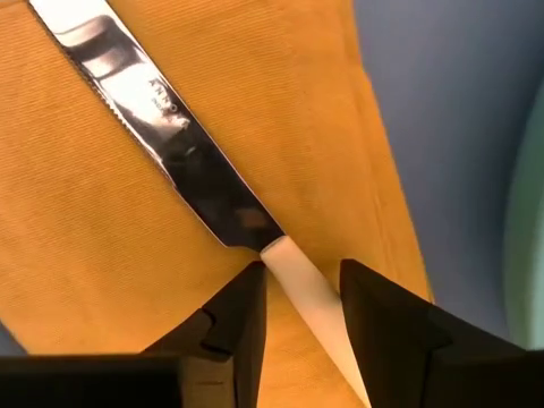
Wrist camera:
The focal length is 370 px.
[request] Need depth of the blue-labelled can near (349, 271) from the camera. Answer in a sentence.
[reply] I can't answer that: there isn't a blue-labelled can in the photo.
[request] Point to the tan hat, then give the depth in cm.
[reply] I don't see any tan hat in this image.
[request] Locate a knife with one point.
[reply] (172, 135)
